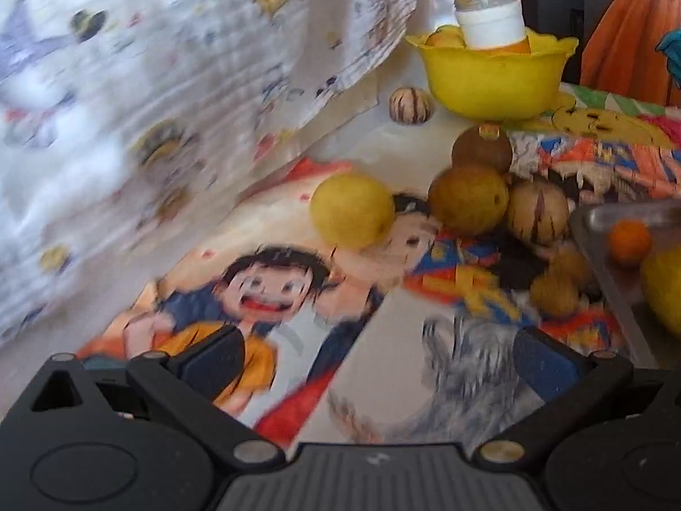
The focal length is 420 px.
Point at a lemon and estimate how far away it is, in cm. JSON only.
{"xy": [351, 208], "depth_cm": 28.0}
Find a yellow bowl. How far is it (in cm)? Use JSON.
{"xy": [477, 85], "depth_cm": 45.3}
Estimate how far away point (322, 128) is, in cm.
41.0
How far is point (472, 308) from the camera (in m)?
0.240
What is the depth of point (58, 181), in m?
0.144
